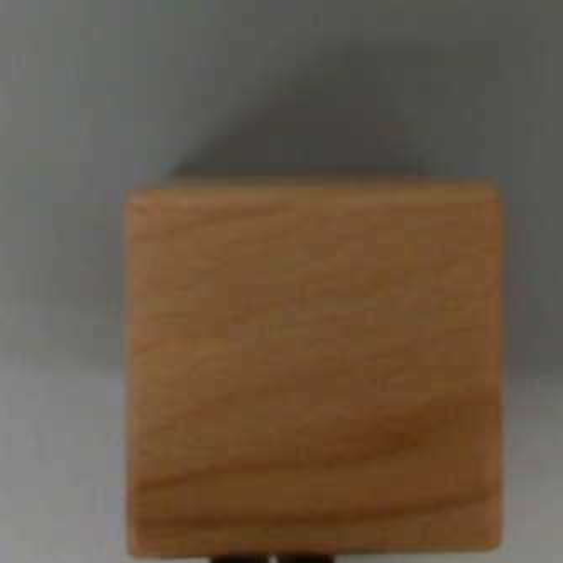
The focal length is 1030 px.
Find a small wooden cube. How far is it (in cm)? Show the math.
Location: (315, 333)
Edge pixels: (129, 368), (501, 368)
Apparent size = 501 − 129 = 372 px
Actual size ≈ 4.2 cm
Distance from the camera = focal length × actual size ÷ apparent size = 1030 × 4.2 ÷ 372 = 11.6 cm
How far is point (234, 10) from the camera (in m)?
0.160
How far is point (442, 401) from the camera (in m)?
0.115
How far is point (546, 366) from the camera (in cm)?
16.3
